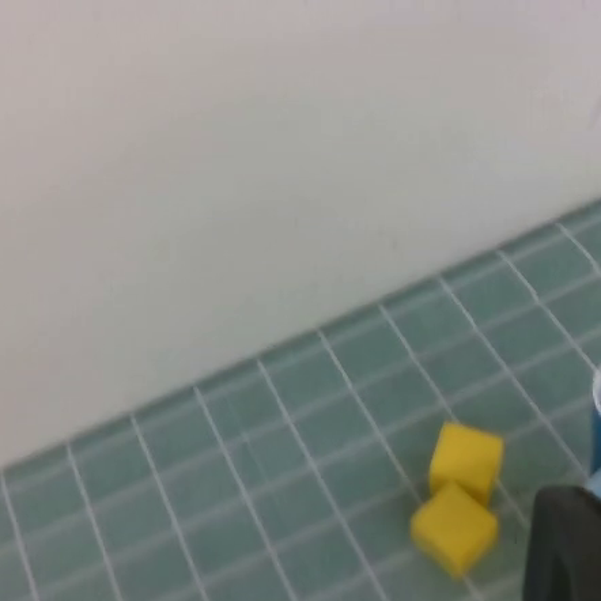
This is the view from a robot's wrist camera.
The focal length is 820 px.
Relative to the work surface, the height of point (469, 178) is 8.4 cm.
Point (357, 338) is 0.0 cm above the work surface.
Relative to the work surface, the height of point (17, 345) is 11.4 cm.
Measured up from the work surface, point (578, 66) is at 14.2 cm.
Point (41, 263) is 16.9 cm above the work surface.
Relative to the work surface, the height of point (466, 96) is 15.7 cm.
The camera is 49.1 cm above the work surface.
